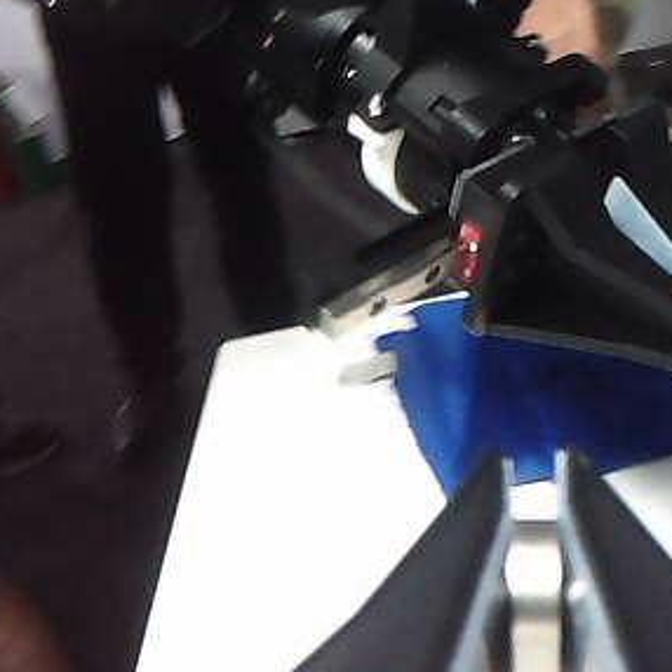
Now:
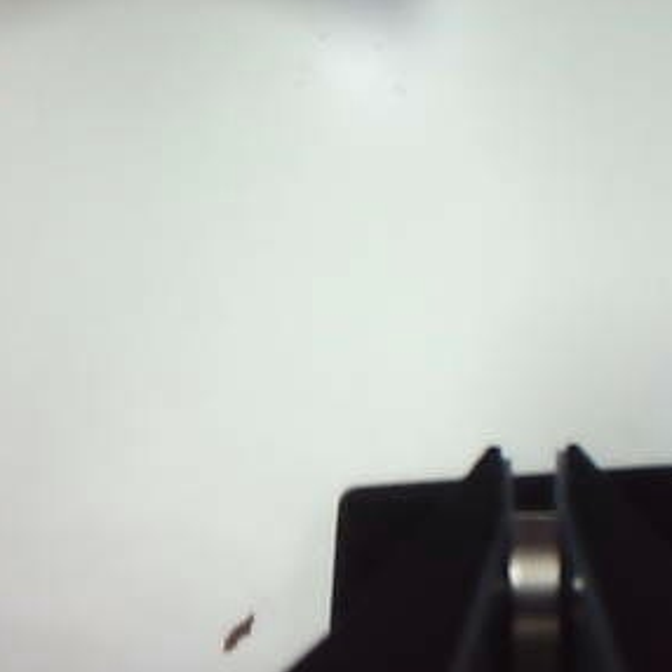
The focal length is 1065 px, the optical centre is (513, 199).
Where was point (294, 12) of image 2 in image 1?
hidden
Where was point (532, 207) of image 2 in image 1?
out of view
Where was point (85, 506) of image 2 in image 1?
out of view
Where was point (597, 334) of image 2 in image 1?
out of view
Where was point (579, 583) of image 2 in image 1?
on the gripper
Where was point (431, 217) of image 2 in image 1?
out of view
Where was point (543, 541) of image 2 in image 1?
on the gripper
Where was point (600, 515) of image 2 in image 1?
on the gripper
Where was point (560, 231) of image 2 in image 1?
out of view
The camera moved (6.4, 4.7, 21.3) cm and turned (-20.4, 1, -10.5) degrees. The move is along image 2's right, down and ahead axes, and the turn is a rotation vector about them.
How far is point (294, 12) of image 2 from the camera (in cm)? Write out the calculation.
Match in image 1: hidden, so can't triangulate
Depth by eye: about 27.8 cm
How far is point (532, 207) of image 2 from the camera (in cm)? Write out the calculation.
Match in image 1: out of view, so can't triangulate
Depth by eye: about 21.4 cm
